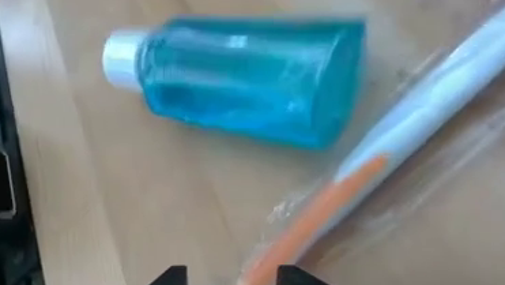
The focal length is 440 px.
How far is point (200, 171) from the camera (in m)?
0.150
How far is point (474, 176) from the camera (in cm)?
9.9
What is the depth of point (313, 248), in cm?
11.9
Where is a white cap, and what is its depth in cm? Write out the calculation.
Position in the image: (124, 41)
Edge pixels: (120, 87), (127, 30)
Size in the image = √((127 - 120)² + (87 - 30)²) = 57 px
True size ≈ 2.0 cm
Depth = focal length × true size / size in the image = 440 × 2.0 / 57 = 15.4 cm
